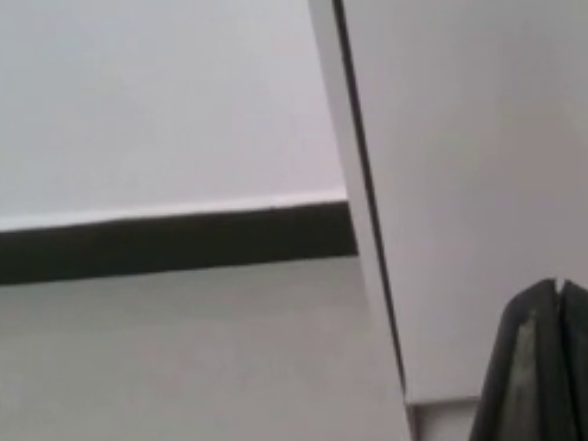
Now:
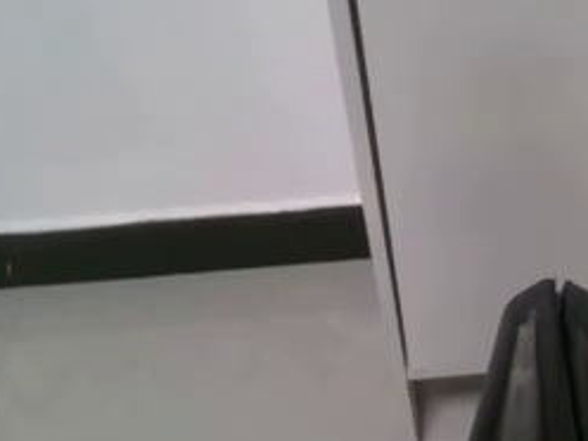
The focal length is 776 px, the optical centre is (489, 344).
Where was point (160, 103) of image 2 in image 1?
[134, 95]
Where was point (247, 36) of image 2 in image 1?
[227, 24]
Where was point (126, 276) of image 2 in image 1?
[106, 274]
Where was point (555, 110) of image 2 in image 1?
[568, 132]
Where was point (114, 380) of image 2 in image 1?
[95, 388]
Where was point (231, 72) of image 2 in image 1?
[211, 62]
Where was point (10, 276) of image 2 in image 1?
out of view
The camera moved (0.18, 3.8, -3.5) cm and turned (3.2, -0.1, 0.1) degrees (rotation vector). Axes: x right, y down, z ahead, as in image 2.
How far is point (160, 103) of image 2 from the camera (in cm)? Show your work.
Match in image 1: (134, 95)
Lens distortion: small
Corrected for the turn = (134, 95) rotated by (-3.2, 0.1, -0.1) degrees = (141, 143)
Shift in y = 143 - 103 = 40 px
Pixels from centre = 143 - 344 = -201 px
Depth = (focal length * move down - pixels from centre * move ahead) / shift = (776 * 3.8 - (-201) * (-3.5)) / 40 = (2948.8 - 703.5) / 40 = 2245.3 / 40 = 56.1 cm
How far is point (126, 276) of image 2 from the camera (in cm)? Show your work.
Match in image 1: (106, 274)
Lens distortion: small
Corrected for the turn = (106, 274) rotated by (-3.2, 0.1, -0.1) degrees = (109, 318)
Shift in y = 318 - 276 = 42 px
Pixels from centre = 318 - 344 = -26 px
Depth = (focal length * move down - pixels from centre * move ahead) / shift = (776 * 3.8 - (-26) * (-3.5)) / 42 = (2948.8 - 91) / 42 = 2857.8 / 42 = 68.0 cm
